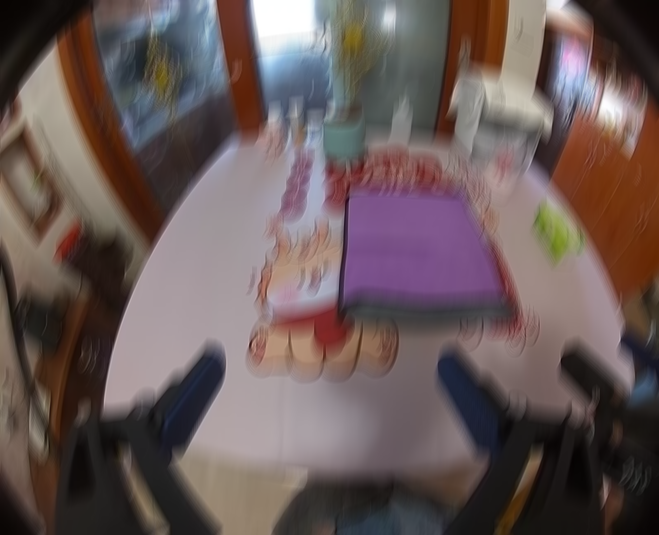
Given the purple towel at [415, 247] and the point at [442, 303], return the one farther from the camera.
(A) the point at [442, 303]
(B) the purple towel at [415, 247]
B

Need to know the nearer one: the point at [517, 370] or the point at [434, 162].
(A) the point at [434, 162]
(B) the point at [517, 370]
B

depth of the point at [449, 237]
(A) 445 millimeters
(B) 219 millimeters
A

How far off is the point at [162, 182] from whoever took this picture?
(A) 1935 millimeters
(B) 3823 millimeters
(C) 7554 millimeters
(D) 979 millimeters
D

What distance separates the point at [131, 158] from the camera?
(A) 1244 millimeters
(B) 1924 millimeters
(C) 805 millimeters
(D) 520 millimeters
C

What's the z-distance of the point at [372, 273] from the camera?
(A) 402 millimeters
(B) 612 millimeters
A

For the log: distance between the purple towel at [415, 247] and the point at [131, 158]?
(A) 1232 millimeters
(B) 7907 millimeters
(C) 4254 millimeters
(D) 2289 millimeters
A

